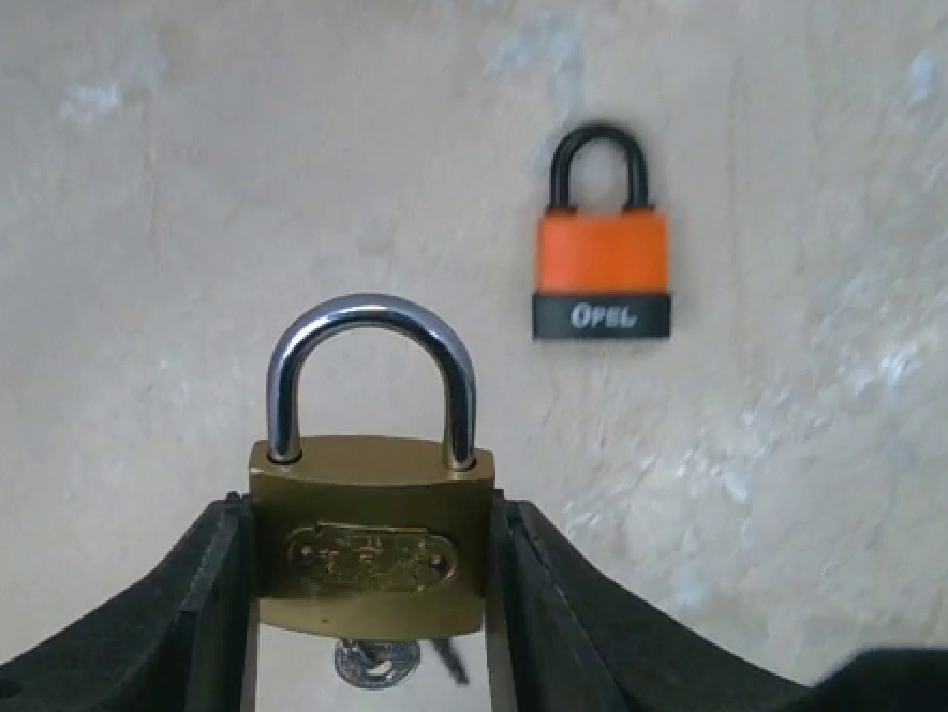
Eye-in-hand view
Estimate the physical length of the squat brass padlock near [372, 502] from the picture. (in centimeters) Return JSON.
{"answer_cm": 5.3}
Estimate the physical length of the orange padlock near [599, 297] from the picture. (in centimeters) Return JSON.
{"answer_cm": 7.2}
Jaw opening for the orange padlock near [599, 297]? (in centimeters) Return JSON.
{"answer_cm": 4.1}
Measure the width of the squat brass padlock near [372, 502] from the image. (in centimeters) Return JSON.
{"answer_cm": 3.6}
